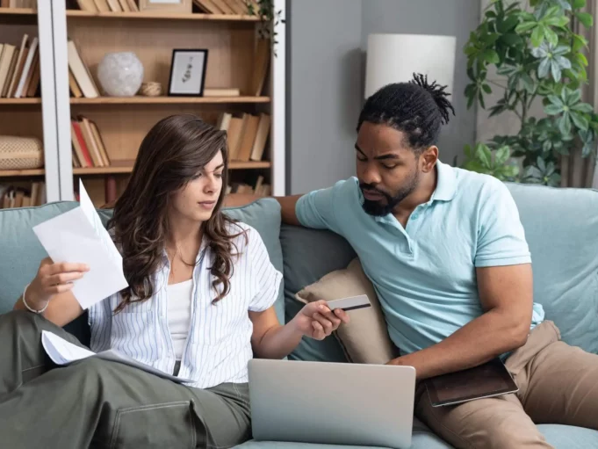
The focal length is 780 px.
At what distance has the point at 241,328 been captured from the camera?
1.77m

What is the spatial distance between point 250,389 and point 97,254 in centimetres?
39

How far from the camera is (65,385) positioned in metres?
1.40

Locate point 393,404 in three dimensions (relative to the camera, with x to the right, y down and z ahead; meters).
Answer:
(0.18, 0.34, 1.47)

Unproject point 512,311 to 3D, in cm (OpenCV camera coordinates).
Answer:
(47, 19, 171)

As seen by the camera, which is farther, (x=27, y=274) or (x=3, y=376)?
(x=27, y=274)

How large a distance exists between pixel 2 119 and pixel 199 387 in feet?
7.73

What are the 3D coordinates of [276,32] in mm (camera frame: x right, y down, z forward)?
(-106, -890, 3596)

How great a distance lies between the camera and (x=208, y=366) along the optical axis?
5.51ft

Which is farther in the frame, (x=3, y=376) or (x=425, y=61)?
(x=425, y=61)

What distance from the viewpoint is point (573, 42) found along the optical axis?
3313mm

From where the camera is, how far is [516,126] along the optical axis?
399cm

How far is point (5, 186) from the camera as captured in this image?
11.5 ft

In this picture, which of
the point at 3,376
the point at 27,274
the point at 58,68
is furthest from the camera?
the point at 58,68

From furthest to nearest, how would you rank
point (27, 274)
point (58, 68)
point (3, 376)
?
point (58, 68) → point (27, 274) → point (3, 376)

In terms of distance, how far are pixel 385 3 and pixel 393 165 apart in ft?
7.95

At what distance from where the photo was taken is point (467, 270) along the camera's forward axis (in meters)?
1.79

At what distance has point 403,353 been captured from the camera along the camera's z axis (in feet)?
6.09

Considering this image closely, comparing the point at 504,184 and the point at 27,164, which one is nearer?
the point at 504,184

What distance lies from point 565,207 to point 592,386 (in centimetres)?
51

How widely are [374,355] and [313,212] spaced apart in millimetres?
412

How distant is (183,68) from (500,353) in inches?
93.0

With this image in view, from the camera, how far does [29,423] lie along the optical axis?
1363mm
